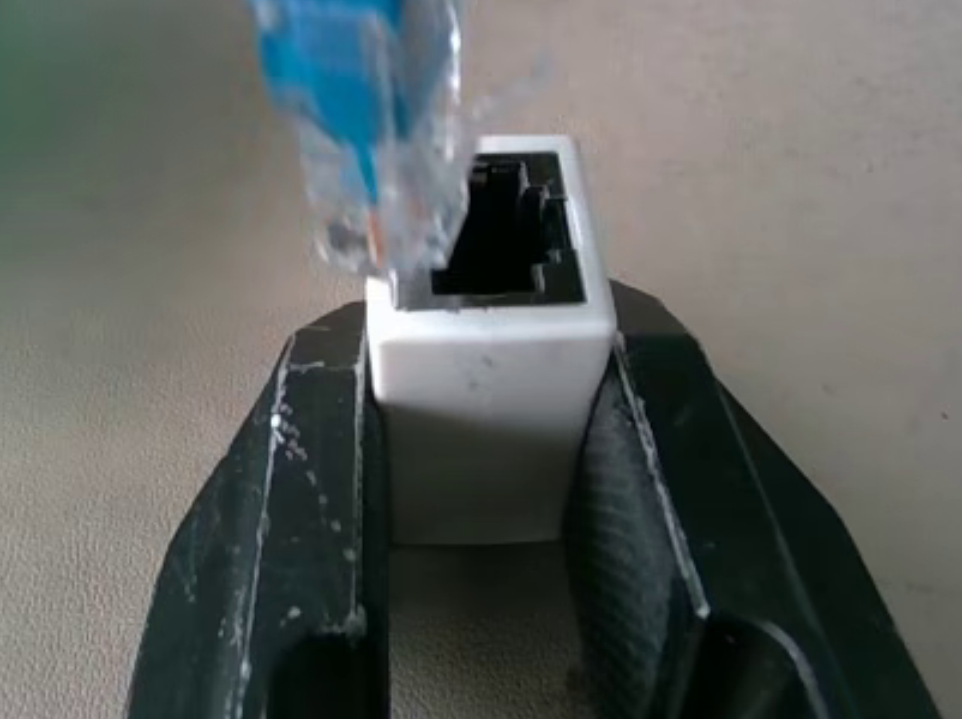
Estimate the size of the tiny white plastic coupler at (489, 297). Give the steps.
True size ≈ 3.6 cm
Edges: (477, 149), (510, 543)
Size in the image = √((510 - 477)² + (543 - 149)²) = 395 px
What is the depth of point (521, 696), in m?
0.079
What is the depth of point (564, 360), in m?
0.072
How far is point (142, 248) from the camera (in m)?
0.113
